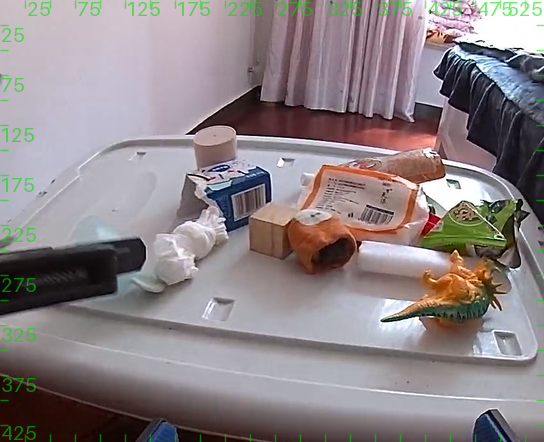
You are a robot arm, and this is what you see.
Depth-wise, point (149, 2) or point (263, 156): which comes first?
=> Point (263, 156).
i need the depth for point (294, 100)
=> 207.6 cm.
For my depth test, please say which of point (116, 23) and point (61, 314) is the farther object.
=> Point (116, 23).
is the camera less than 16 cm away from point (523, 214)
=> No.
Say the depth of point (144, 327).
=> 27.6 cm.
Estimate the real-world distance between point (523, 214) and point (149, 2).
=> 113.6 cm.
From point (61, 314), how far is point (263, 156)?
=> 34.5 cm.
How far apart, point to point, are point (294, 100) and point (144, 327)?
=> 195.4 cm.
